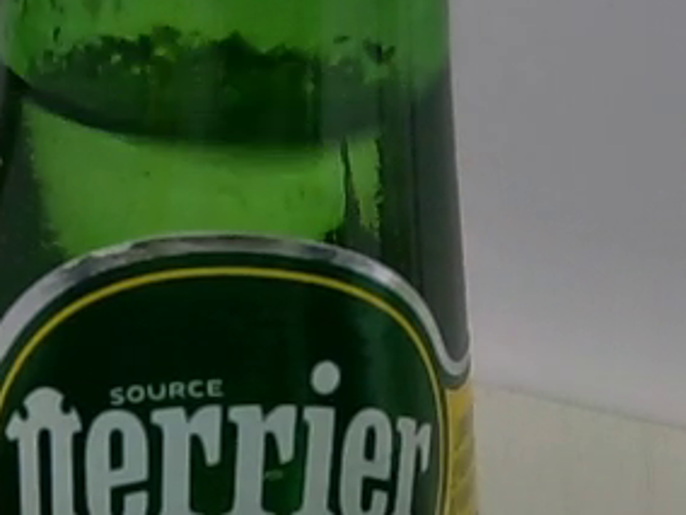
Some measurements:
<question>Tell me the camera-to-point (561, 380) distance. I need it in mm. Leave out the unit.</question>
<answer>372</answer>
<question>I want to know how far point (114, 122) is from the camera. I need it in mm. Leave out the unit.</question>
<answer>83</answer>
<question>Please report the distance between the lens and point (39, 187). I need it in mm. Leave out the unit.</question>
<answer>84</answer>
